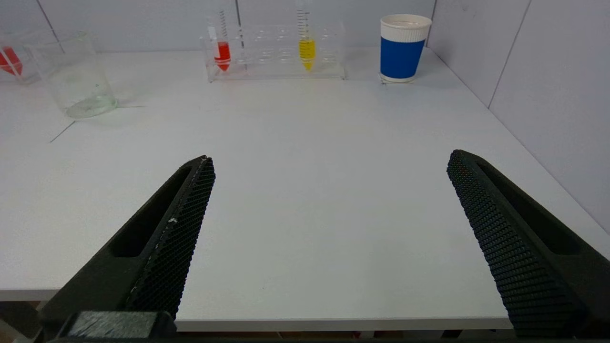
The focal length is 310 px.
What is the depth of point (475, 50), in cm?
47.2
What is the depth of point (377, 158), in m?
0.36
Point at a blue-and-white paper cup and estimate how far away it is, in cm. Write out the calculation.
Position in the image: (405, 27)
Edge pixels: (381, 48), (422, 48)
Size in pixels = 422 − 381 = 41 px
Physical size ≈ 6.3 cm
Distance from the camera = focal length × physical size / size in pixels = 310 × 6.3 / 41 = 47.6 cm
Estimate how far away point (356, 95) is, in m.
0.48
